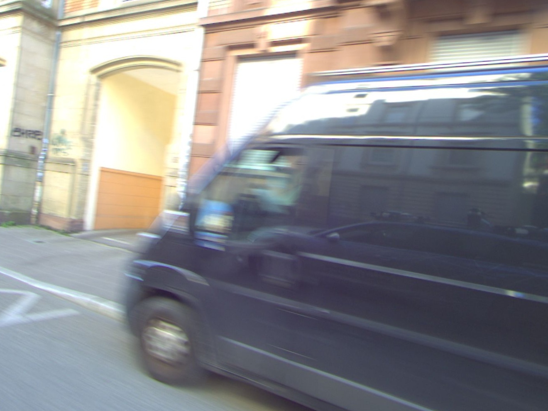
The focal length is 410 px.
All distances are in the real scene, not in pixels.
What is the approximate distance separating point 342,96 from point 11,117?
9.69 meters

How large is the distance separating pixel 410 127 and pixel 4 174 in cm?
1001

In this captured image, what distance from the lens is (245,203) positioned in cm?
322

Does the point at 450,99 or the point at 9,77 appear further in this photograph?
the point at 9,77

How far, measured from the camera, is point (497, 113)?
2.18 m

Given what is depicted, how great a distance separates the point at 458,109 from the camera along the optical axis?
90.4 inches

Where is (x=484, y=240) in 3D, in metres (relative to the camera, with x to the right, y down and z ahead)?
(1.06, 0.17, 2.16)

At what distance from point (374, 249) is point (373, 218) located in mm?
177

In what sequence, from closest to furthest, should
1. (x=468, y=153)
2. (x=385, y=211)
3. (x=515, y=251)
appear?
(x=515, y=251) < (x=468, y=153) < (x=385, y=211)

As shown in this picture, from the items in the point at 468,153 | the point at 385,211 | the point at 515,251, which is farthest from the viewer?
the point at 385,211

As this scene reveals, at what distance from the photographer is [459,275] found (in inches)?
87.7

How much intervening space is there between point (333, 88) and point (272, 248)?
1.07 meters

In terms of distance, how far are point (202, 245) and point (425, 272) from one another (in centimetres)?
157

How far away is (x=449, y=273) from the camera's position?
7.21 ft

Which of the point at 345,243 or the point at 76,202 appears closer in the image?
the point at 345,243

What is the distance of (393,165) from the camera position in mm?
2398

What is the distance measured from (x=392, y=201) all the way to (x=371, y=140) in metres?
0.38

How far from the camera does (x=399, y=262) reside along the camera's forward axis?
7.67ft

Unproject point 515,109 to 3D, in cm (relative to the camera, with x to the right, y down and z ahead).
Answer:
(118, -46, 210)

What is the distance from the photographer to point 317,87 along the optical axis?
8.73ft

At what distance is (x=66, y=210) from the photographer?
9598 mm

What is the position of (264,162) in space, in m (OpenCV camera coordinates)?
(-0.09, -0.38, 3.82)
